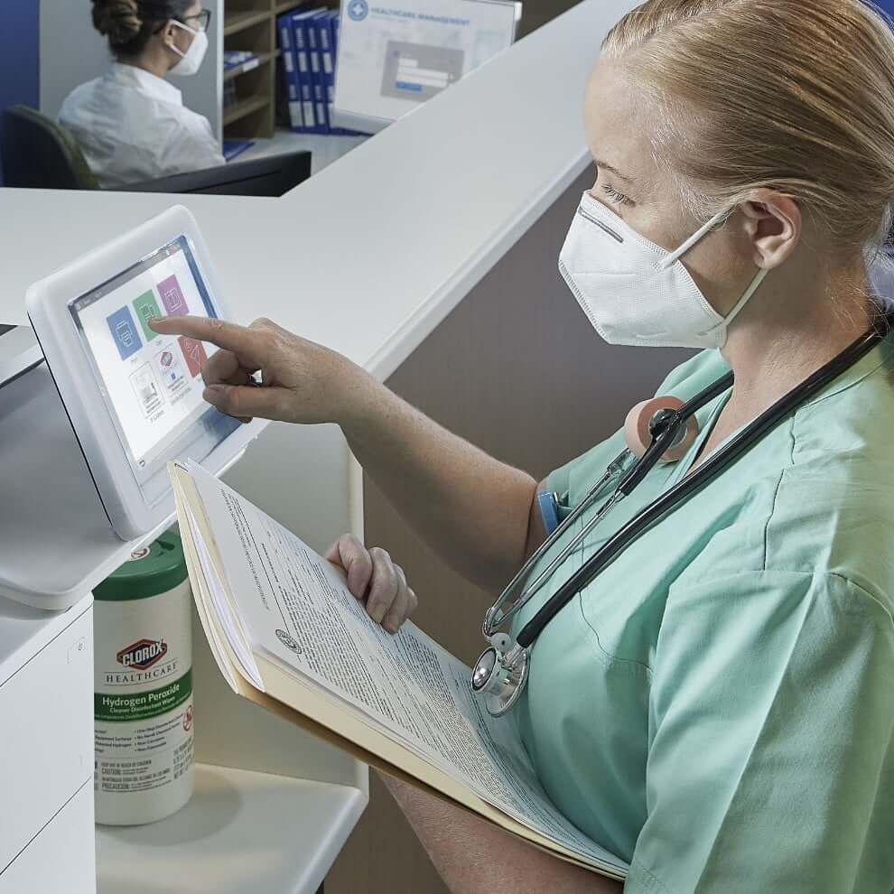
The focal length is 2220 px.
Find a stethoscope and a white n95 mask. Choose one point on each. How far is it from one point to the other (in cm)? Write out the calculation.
Stethoscope: at (602, 503), depth ≈ 148.5 cm
White n95 mask: at (643, 283), depth ≈ 138.9 cm
Offset in the image plane ≈ 14.1 cm
Depth offset = 148.5 − 138.9 = 9.6 cm
Total distance = √(offset in the image plane² + depth offset²) = √(14.1² + 9.6²) = 17.1 cm
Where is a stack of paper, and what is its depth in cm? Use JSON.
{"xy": [353, 667], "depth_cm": 117.7}
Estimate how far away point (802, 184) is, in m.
1.294
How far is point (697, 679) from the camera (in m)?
1.179
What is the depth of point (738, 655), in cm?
116.1
